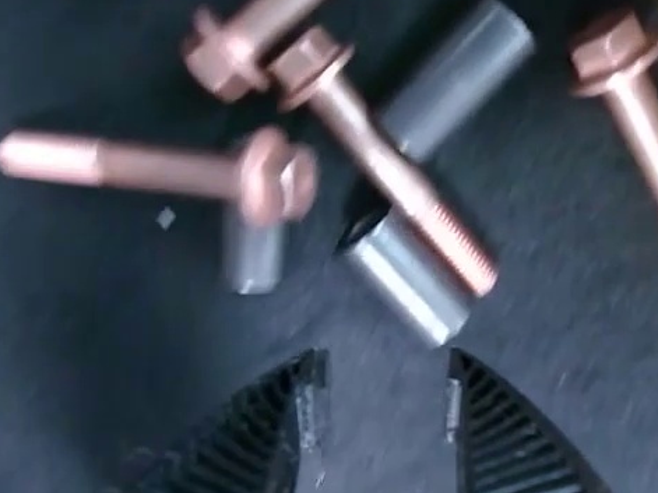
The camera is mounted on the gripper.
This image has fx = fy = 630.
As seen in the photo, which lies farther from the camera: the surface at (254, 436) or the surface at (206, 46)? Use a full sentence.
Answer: Between the surface at (254, 436) and the surface at (206, 46), the more distant from the lens is the surface at (206, 46).
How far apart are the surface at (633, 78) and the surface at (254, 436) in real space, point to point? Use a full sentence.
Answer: The surface at (633, 78) and the surface at (254, 436) sit about 11.3 cm from each other.
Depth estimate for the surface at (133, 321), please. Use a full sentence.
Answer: The distance between the lens and the surface at (133, 321) is 18.1 cm.
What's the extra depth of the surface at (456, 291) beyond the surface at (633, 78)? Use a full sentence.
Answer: The depth gap between the surface at (633, 78) and the farther surface at (456, 291) is 2.2 cm.
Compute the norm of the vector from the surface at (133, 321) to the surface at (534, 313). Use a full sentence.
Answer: From the surface at (133, 321) to the surface at (534, 313) it is 11.4 cm.
